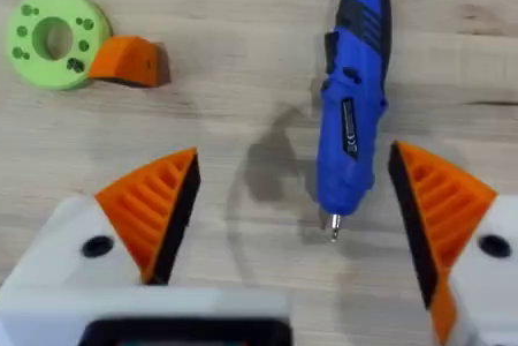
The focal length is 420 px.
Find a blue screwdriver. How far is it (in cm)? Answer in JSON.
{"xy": [359, 38], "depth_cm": 34.1}
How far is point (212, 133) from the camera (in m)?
0.39
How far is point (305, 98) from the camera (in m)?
0.38
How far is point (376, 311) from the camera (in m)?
0.38
